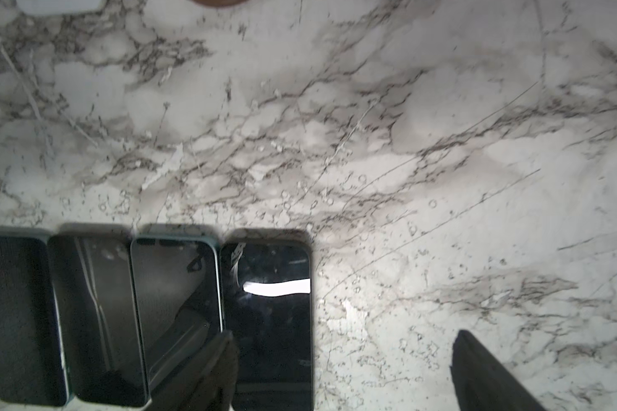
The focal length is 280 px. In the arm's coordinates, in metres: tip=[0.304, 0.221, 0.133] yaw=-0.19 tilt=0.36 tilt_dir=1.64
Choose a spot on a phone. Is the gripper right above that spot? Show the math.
Phone: pixel (265, 280)
Spot straight below the gripper: (354, 239)
Offset right in the picture ≈ -0.067 m
Offset up in the picture ≈ -0.029 m
Picture right, in the arm's axes = (cos(yaw), sin(yaw)) = (cos(-0.19), sin(-0.19)) = (0.982, -0.189)
Picture up, in the arm's axes = (-sin(yaw), cos(yaw)) = (0.189, 0.982)
Move = offset right * picture right + offset up * picture up = -0.067 * (0.982, -0.189) + (-0.029) * (0.189, 0.982) = (-0.071, -0.016) m
New position = tip + move = (0.304, 0.221) + (-0.071, -0.016) = (0.233, 0.205) m
Length of the move = sqrt((-0.071)^2 + (-0.016)^2) = 0.073 m
Lined up (within 0.02 m)? 0.073 >= 0.02, so no
